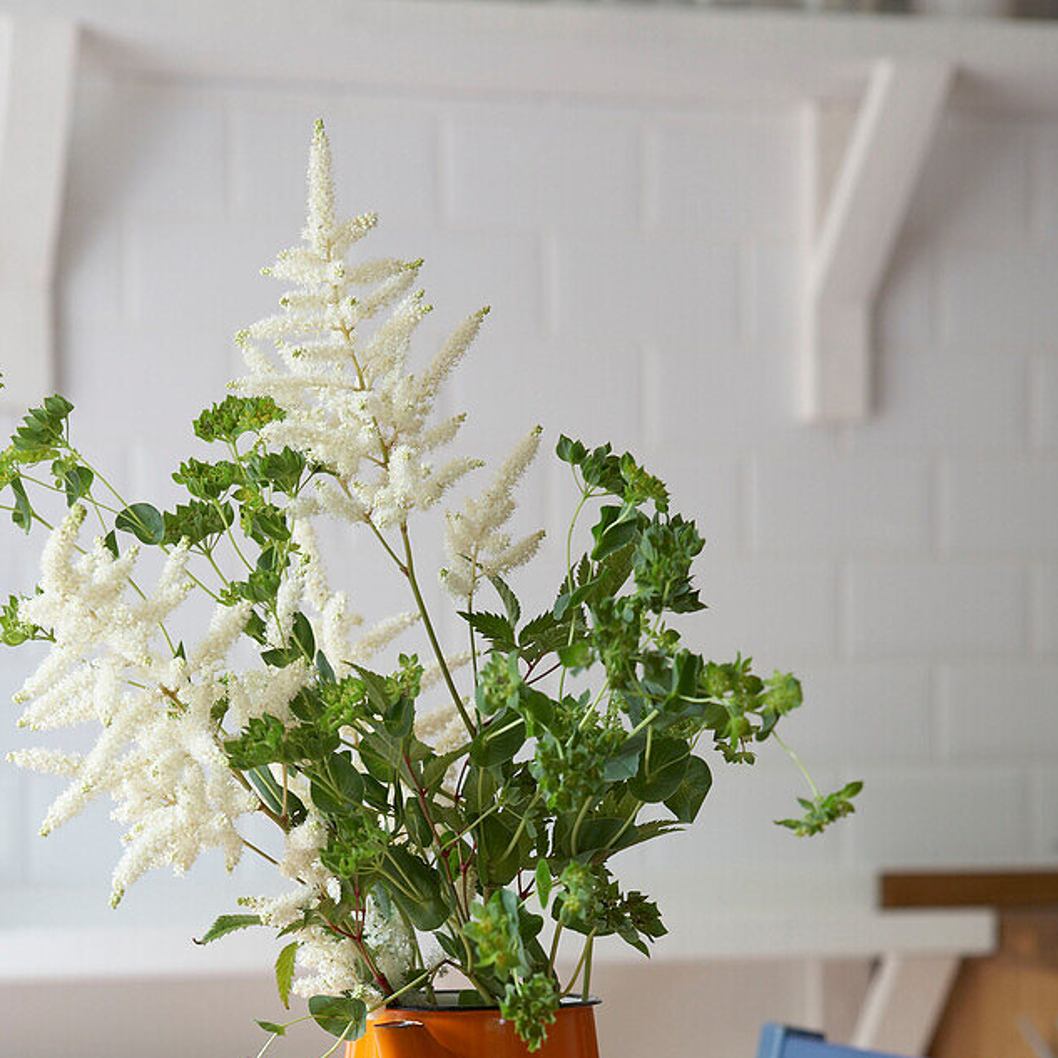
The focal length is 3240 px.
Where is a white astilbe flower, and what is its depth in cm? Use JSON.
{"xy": [373, 408], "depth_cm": 137.5}
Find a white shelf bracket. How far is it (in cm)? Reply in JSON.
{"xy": [25, 199], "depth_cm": 292.0}
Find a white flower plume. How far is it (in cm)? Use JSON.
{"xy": [129, 704], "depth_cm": 131.6}
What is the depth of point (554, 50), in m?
3.004
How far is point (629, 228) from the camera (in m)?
3.203
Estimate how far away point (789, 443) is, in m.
3.257
